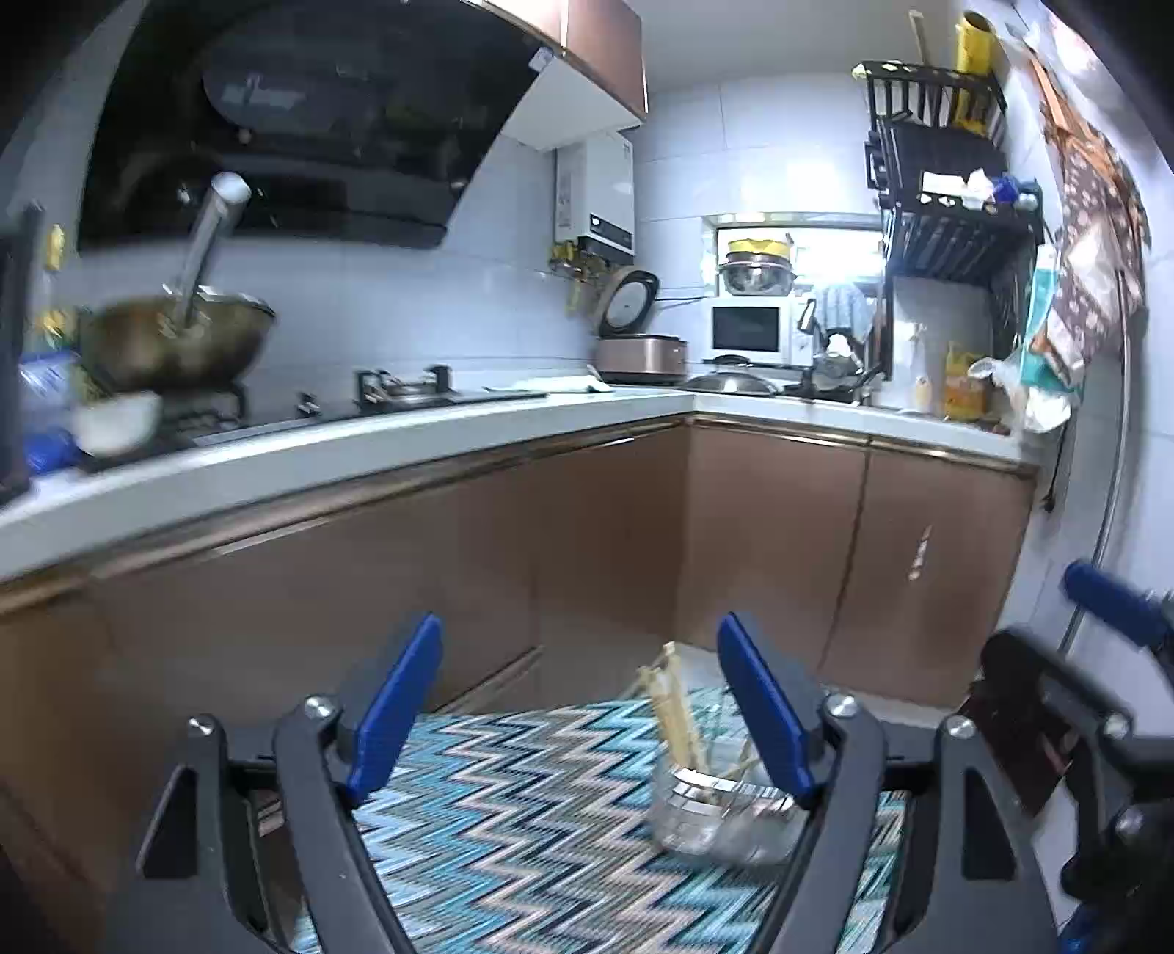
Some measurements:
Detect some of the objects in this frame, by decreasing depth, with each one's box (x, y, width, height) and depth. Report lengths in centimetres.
1. rice cooker: [594, 266, 93, 119]; 147.4 cm
2. stainless steel pot: [594, 335, 93, 50]; 145.8 cm
3. white microwave: [703, 295, 109, 71]; 142.1 cm
4. stainless steel pot: [718, 252, 77, 44]; 140.8 cm
5. white water heater: [555, 132, 80, 133]; 130.3 cm

